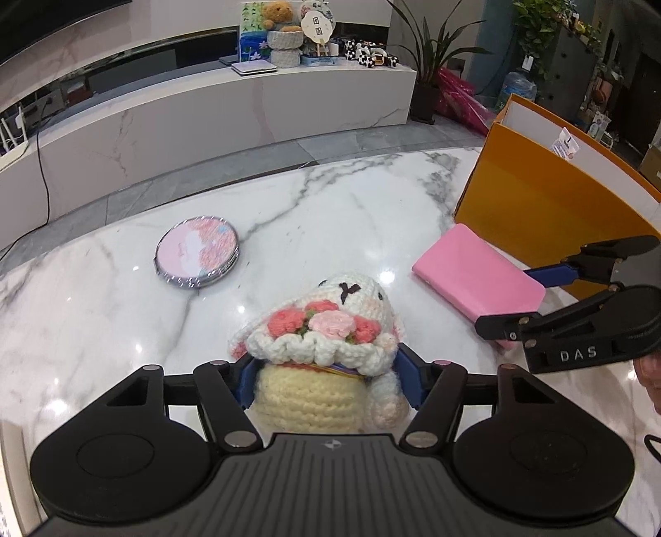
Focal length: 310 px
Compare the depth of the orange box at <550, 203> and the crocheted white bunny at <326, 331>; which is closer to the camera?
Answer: the crocheted white bunny
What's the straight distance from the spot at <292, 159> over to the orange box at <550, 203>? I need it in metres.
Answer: approx. 1.016 metres
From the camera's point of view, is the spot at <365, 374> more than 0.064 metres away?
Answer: yes
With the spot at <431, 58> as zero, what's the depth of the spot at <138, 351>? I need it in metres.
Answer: approx. -1.030 metres
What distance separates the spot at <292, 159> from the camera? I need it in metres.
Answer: approx. 1.093 metres
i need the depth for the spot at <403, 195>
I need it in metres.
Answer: approx. 0.318 metres
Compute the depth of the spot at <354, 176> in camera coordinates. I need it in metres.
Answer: approx. 0.332 metres
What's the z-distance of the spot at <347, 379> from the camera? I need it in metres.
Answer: approx. 0.113 metres
